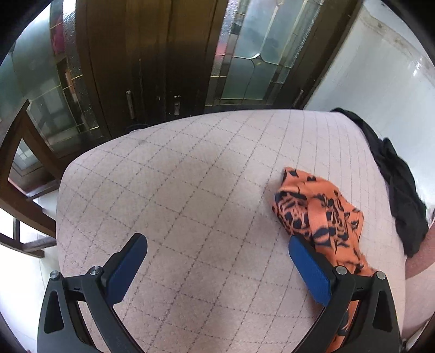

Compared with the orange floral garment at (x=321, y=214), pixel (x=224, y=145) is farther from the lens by 4 inches.
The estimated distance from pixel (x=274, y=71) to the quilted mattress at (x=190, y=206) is 28 inches.
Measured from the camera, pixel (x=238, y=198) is 8 inches away.
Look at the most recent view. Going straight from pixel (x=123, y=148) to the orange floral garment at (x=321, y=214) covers 9 inches.
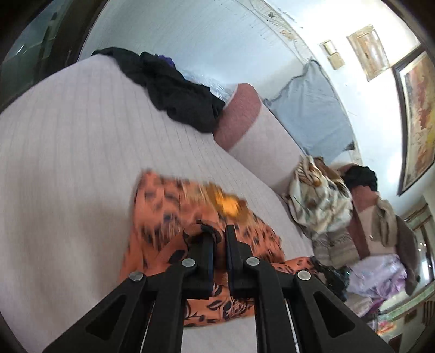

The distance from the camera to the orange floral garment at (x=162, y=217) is 11 inches.
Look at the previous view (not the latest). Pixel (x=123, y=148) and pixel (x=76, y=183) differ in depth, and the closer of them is pixel (x=76, y=183).
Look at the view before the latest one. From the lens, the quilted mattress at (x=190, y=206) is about 7 inches away.
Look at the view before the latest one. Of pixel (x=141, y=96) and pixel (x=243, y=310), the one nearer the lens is pixel (x=243, y=310).
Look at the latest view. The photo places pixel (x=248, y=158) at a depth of 29 inches.
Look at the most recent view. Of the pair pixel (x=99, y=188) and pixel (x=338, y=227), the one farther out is pixel (x=338, y=227).
